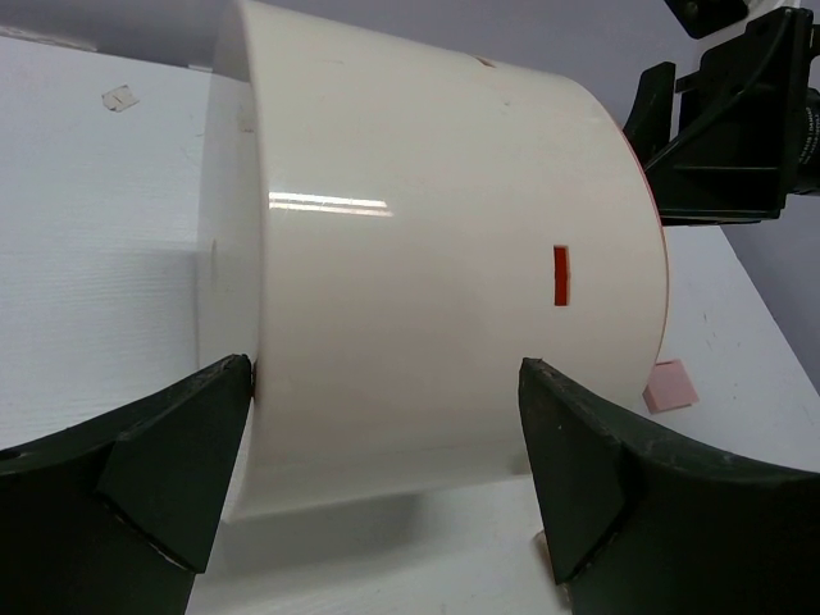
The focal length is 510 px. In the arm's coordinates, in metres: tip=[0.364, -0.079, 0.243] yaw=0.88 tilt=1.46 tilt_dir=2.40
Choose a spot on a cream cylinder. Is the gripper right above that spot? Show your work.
Cream cylinder: at (402, 191)
Spot straight below the gripper: (367, 383)
Gap right in the picture ≈ -0.003 m
Gap up in the picture ≈ 0.054 m
Picture right, in the arm's axes = (cos(yaw), sin(yaw)) = (cos(0.88), sin(0.88)) = (0.637, 0.771)
Picture up, in the arm's axes = (-sin(yaw), cos(yaw)) = (-0.771, 0.637)
Move = gap right · picture right + gap up · picture up = -0.003 · (0.637, 0.771) + 0.054 · (-0.771, 0.637) = (-0.044, 0.032) m
New position = tip + move = (0.364, -0.079) + (-0.044, 0.032) = (0.320, -0.047) m
Length of the move = √((-0.044)² + 0.032²) = 0.054 m
Lined up (within 0.02 m)? 0.054 ≥ 0.02, so no
